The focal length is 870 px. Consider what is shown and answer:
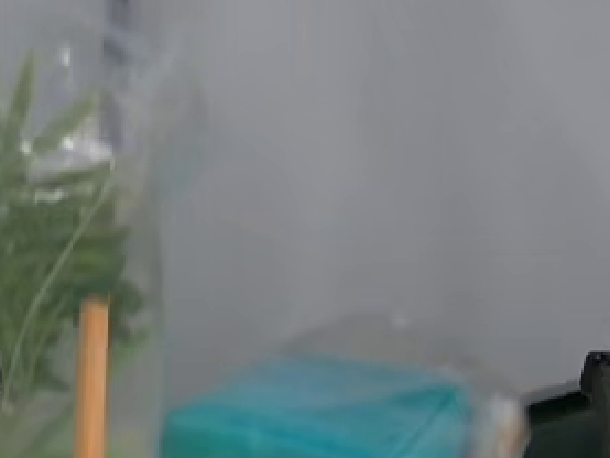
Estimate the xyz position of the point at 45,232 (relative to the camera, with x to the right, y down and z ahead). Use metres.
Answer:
(-0.109, 0.001, 0.357)

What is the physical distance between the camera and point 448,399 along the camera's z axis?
0.665 metres

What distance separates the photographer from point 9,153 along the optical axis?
0.340 meters

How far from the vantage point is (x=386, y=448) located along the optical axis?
551 mm

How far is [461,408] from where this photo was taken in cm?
69.6

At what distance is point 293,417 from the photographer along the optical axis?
58.5 cm

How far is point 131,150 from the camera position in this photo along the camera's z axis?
0.362 meters

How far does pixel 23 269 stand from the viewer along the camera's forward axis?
35.1 cm

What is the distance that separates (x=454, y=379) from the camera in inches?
28.23

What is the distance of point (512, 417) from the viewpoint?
0.727 meters
